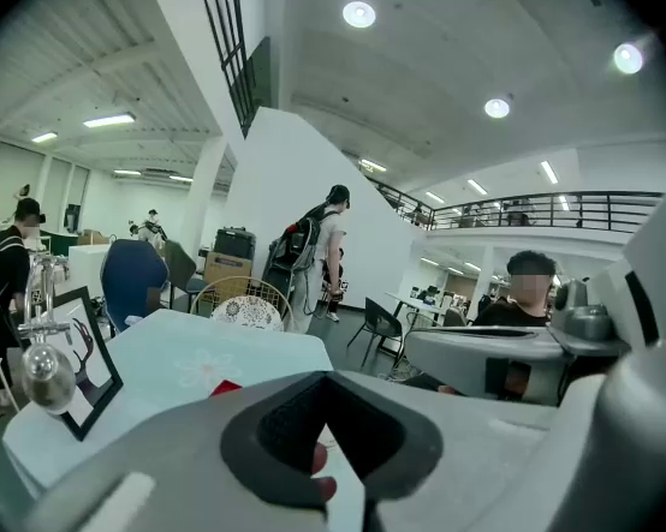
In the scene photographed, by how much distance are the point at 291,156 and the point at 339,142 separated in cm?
340.5

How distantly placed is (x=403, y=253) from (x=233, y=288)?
3.319m

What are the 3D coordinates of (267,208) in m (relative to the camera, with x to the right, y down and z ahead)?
(-1.104, -1.000, 2.938)

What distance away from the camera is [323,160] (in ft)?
10.356

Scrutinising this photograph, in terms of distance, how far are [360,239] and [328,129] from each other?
13.513ft

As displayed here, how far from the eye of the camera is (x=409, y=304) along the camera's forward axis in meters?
1.805

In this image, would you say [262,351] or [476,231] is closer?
[262,351]

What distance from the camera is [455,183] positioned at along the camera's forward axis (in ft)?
16.353

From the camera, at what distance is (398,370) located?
1770 mm

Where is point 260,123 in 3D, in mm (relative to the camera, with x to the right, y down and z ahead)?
(-1296, -2692, 2787)

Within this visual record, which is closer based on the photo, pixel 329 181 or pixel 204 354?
pixel 204 354

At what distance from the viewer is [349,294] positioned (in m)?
3.480

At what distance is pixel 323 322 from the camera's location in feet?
9.126

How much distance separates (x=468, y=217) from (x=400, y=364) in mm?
4697

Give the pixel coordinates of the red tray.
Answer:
(224, 388)

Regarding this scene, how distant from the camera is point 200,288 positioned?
4.474ft

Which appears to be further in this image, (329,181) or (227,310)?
(329,181)

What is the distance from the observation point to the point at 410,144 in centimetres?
492.1
